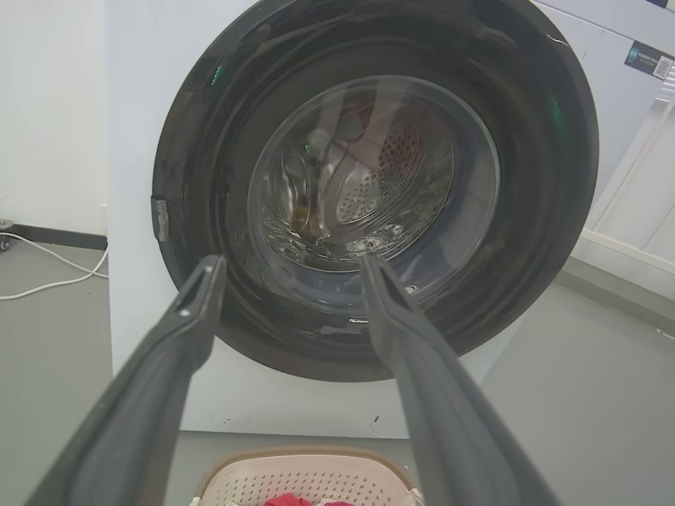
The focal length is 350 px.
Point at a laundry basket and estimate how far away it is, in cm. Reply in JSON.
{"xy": [302, 474], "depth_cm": 49.5}
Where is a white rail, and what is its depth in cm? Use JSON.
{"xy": [661, 261], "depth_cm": 132.8}
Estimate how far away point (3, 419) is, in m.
0.58
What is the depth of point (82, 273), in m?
1.00
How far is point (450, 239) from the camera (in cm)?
47.9
